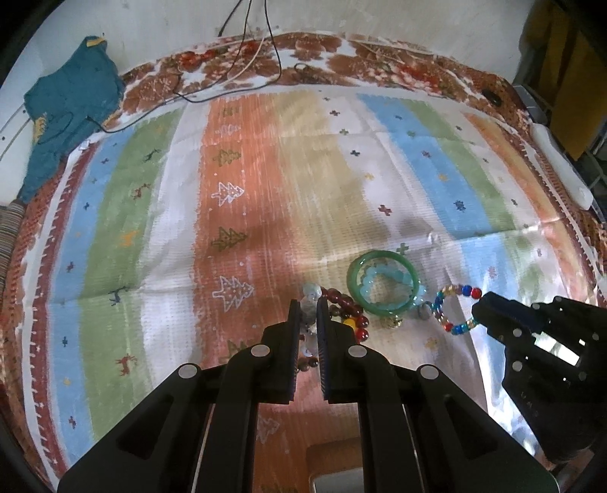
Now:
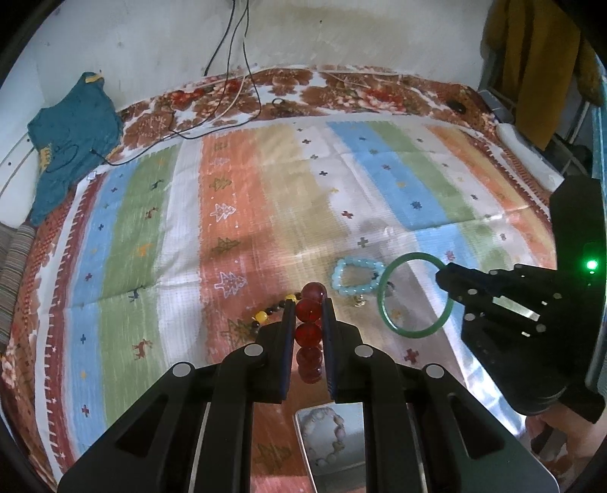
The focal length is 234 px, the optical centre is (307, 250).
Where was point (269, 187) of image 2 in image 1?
[287, 165]
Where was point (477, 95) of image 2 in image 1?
[513, 89]
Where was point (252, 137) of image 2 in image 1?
[269, 102]
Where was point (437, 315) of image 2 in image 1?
[475, 346]
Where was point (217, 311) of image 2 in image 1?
[215, 329]
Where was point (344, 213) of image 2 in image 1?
[381, 208]
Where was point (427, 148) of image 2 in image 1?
[466, 138]
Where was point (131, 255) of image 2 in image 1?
[115, 244]
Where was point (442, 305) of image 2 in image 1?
[479, 333]
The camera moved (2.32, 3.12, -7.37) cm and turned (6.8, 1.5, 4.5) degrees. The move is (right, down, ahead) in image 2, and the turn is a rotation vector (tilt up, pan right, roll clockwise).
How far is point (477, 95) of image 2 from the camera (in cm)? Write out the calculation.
In image 1: (513, 89)
Lens distortion: too large to triangulate
Depth ≈ 70.1 cm
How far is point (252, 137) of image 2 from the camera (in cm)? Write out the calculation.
In image 1: (269, 102)
Lens distortion: too large to triangulate
Depth ≈ 48.1 cm
